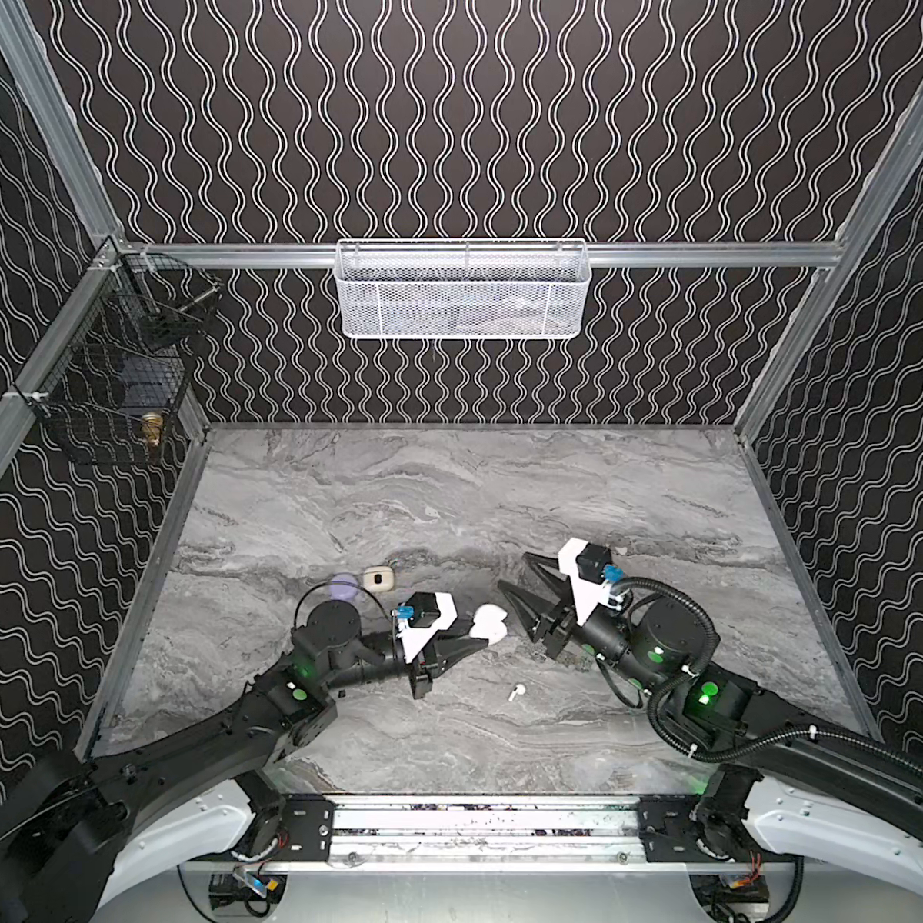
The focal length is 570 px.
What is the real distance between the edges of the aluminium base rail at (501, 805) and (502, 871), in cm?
7.6
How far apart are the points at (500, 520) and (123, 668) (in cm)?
68.7
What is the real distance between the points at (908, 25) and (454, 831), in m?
1.20
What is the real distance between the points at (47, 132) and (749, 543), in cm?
127.9
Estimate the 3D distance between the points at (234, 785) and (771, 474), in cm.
112.2
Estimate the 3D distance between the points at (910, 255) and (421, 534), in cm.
86.0
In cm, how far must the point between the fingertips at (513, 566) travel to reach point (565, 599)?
8.6
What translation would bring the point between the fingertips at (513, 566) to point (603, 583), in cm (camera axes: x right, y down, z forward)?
7.8, 0.2, -10.9
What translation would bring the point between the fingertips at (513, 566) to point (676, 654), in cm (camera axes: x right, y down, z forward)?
13.3, 6.1, -15.9
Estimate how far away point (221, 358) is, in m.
1.14
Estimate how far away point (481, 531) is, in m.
1.06
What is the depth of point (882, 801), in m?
0.48
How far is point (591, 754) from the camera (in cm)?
82.2
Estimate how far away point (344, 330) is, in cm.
94.4
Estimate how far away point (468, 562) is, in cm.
102.1
